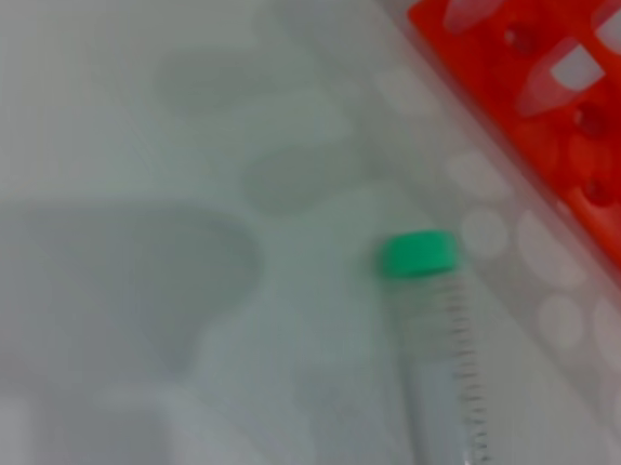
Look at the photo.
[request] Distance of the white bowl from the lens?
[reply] No white bowl in view
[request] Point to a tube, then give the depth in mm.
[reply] 444,400, 185 mm
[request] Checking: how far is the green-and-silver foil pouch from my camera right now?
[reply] No green-and-silver foil pouch in this image
